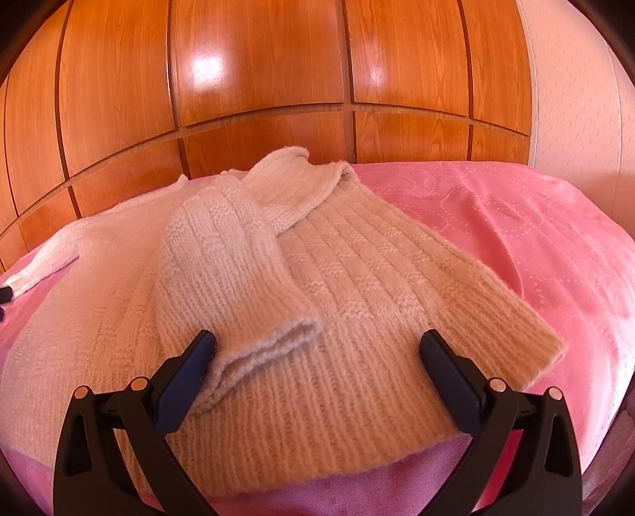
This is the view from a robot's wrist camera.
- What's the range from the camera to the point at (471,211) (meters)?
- 0.227 meters.
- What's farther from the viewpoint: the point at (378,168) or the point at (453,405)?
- The point at (378,168).
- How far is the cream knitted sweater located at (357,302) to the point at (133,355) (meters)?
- 0.125 meters.
